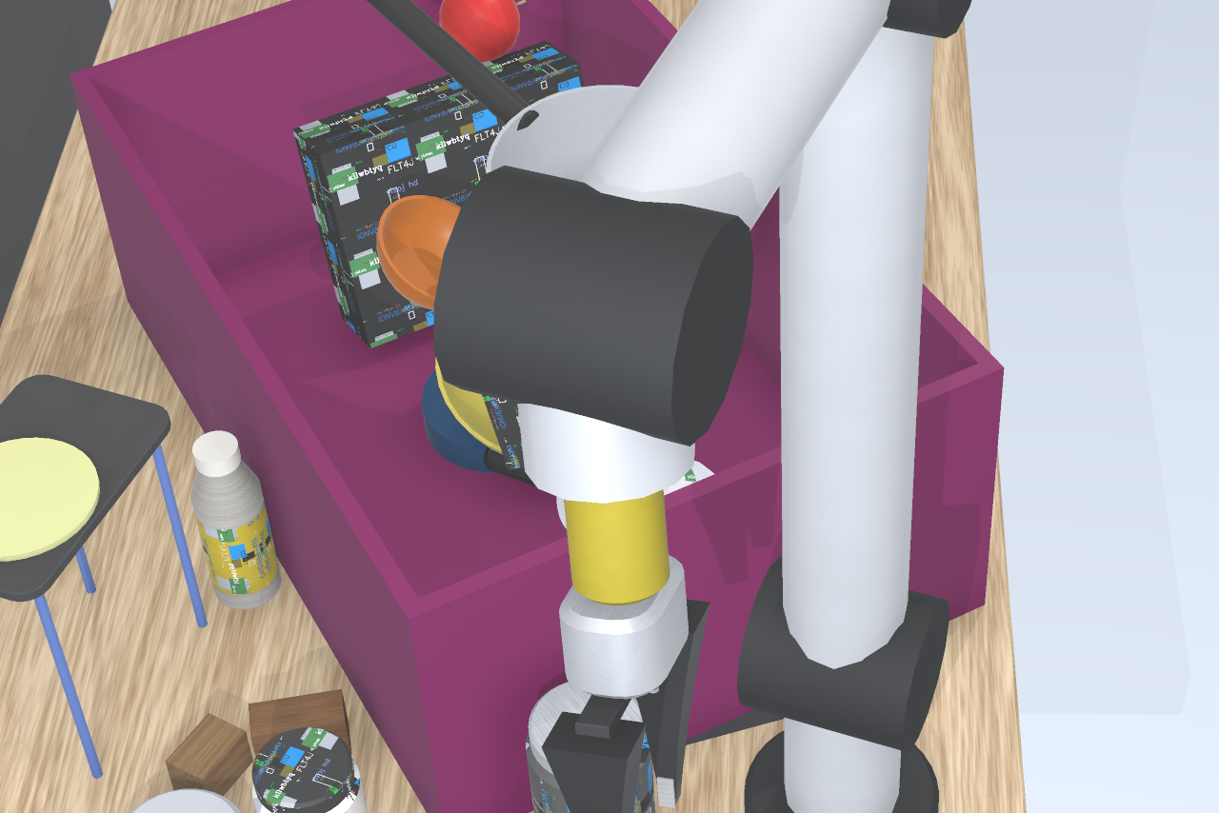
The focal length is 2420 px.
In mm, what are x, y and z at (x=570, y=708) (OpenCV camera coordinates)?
(-23, 177, 1419)

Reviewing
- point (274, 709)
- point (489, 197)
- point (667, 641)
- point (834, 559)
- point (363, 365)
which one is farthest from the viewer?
point (363, 365)

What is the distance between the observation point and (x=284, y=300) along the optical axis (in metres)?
1.89

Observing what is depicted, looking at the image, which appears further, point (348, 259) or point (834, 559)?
point (348, 259)

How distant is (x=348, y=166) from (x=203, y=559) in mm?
302

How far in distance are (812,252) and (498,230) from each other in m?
0.27

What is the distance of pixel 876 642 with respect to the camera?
1342mm

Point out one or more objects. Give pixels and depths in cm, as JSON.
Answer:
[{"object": "bottle", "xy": [233, 524], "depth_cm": 160.7}]

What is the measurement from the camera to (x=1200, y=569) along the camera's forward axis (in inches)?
108.61

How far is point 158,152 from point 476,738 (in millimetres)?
591

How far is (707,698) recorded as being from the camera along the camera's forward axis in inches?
60.82

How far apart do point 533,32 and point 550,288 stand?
3.412 feet

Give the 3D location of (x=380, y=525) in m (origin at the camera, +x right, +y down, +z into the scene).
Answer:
(-0.162, 0.084, 1.711)

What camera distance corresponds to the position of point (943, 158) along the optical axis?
1976 mm

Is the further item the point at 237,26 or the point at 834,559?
the point at 237,26

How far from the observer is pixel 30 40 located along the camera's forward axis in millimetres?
2317

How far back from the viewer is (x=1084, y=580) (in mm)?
2757

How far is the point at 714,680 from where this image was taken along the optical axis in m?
1.54
